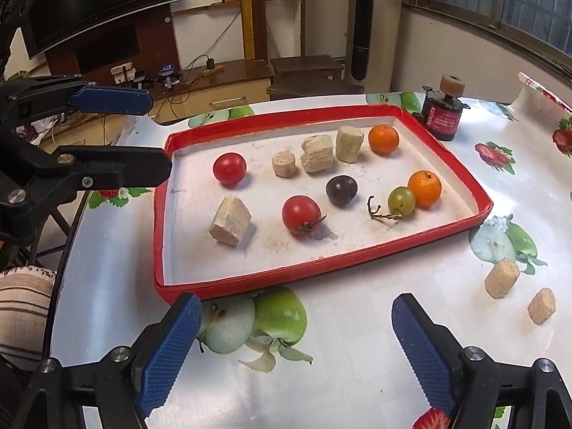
To bring the red-rimmed white tray seen at (x=191, y=263) to the middle of the view, should the viewport pan left or right?
Left.

If something were placed exactly halfway between the green grape seen at (x=401, y=200) and the red tomato seen at (x=230, y=167), would it appear to the left of the green grape seen at (x=401, y=200)?
Yes.

Suppose the red tomato seen at (x=230, y=167) stays put and the green grape seen at (x=401, y=200) is blown away from it. Would the green grape seen at (x=401, y=200) drift to the right in the photo?
Yes.

